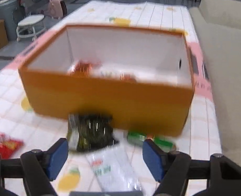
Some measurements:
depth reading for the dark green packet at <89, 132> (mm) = 307
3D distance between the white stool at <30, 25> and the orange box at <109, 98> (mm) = 1517
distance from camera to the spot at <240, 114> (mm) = 386
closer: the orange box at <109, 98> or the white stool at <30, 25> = orange box
